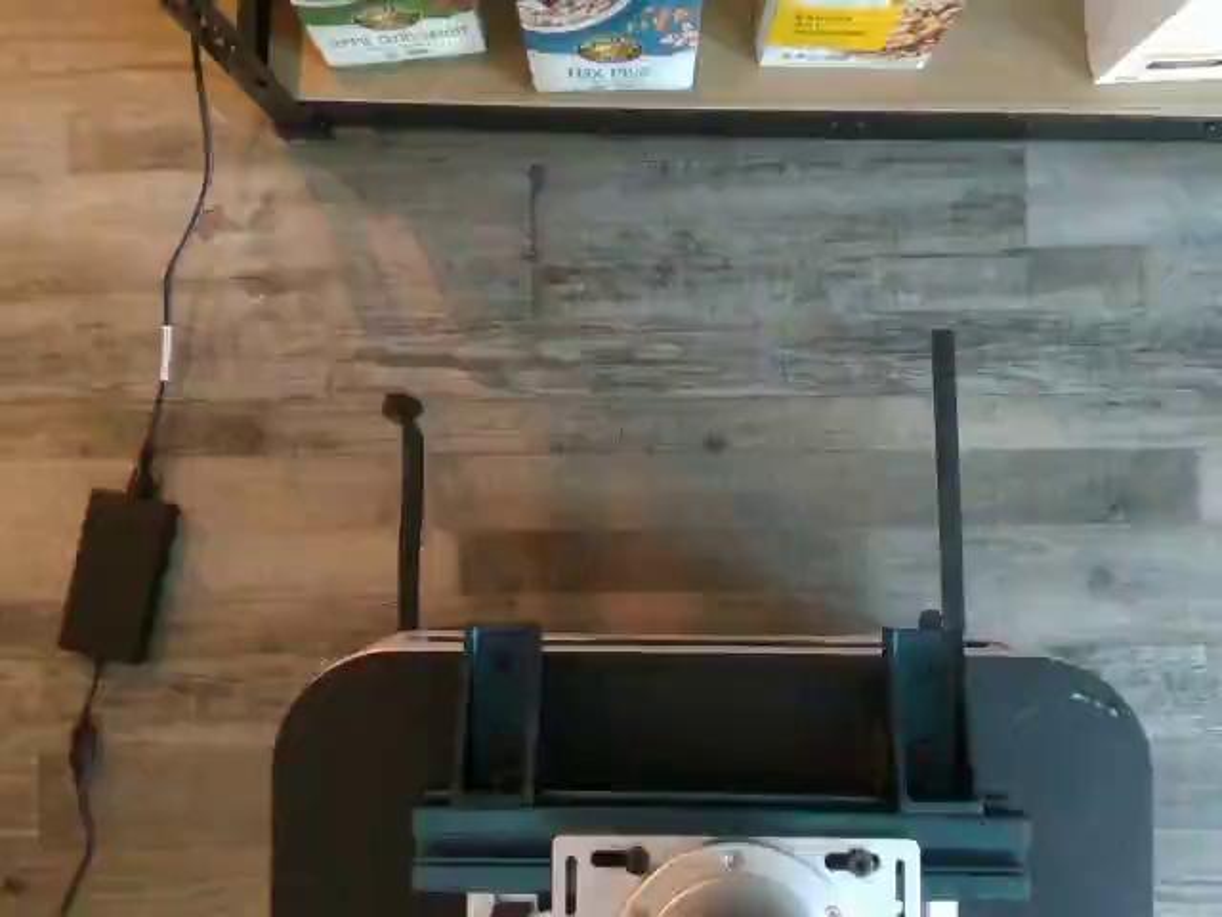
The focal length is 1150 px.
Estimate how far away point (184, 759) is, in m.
0.99
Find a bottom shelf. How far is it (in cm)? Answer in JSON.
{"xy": [991, 83], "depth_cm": 91.8}
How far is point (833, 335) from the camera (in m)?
0.99
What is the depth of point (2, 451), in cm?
100.3
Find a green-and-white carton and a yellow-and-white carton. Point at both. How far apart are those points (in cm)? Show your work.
Green-and-white carton: at (386, 29), depth ≈ 85.3 cm
Yellow-and-white carton: at (854, 29), depth ≈ 83.9 cm
Difference across the image ≈ 34.2 cm
Depth difference = 85.3 − 83.9 = 1.4 cm
Total distance = √(difference across the image² + depth difference²) = √(34.2² + 1.4²) = 34.2 cm
